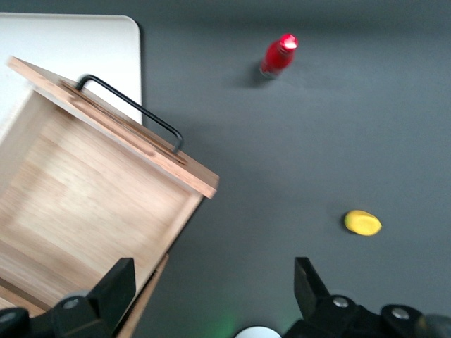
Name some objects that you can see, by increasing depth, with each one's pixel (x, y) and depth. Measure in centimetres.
wooden drawer: [85, 187], 44.9 cm
red bottle: [280, 54], 46.9 cm
white tray: [107, 48], 60.7 cm
yellow lemon: [362, 222], 64.9 cm

